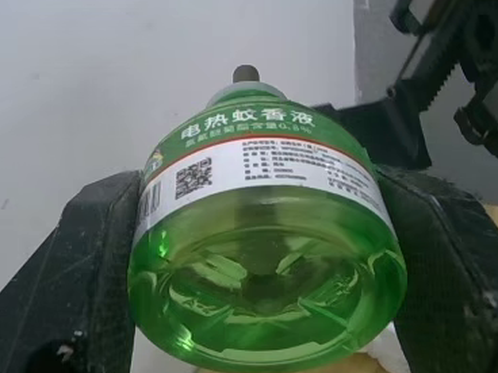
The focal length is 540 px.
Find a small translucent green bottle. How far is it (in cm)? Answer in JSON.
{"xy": [268, 252], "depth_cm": 7.4}
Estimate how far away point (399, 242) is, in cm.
8.1
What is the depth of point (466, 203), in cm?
7.3
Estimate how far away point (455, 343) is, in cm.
6.5
